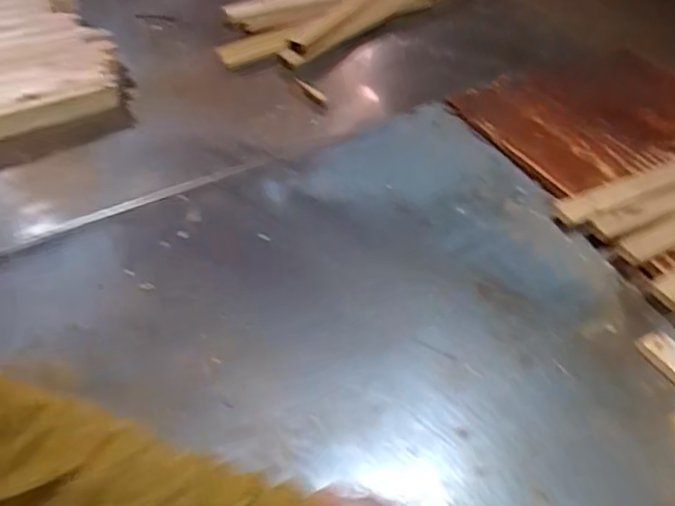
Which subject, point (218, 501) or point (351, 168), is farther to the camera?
point (351, 168)

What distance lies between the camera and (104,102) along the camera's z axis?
3.147 feet

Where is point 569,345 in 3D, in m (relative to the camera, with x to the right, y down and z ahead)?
(0.287, 0.114, 0.709)

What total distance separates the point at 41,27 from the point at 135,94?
23.2 cm

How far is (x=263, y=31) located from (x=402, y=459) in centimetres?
83.0

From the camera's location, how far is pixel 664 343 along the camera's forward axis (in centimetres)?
70.6

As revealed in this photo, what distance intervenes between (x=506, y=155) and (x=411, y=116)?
0.164 metres

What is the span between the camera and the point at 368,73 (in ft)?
3.718

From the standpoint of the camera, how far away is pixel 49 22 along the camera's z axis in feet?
3.566

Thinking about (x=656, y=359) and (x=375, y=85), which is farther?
(x=375, y=85)

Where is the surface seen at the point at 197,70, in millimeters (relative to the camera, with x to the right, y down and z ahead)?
(-242, -314, 1050)

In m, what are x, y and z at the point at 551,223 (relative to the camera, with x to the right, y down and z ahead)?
(0.309, -0.043, 0.838)

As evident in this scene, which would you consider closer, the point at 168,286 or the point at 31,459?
the point at 31,459

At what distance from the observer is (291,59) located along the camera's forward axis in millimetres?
1064

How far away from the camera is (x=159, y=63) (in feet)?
3.459

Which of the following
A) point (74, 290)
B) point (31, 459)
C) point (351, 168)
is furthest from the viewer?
point (351, 168)

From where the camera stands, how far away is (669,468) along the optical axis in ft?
1.988

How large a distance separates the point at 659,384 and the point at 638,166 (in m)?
0.381

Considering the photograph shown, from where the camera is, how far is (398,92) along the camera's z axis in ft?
3.892

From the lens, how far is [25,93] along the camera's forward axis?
36.43 inches

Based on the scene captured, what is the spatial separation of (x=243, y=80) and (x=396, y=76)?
1.008 ft

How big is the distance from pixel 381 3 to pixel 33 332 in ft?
2.801

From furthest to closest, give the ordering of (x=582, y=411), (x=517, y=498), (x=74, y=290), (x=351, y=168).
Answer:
1. (x=351, y=168)
2. (x=74, y=290)
3. (x=582, y=411)
4. (x=517, y=498)
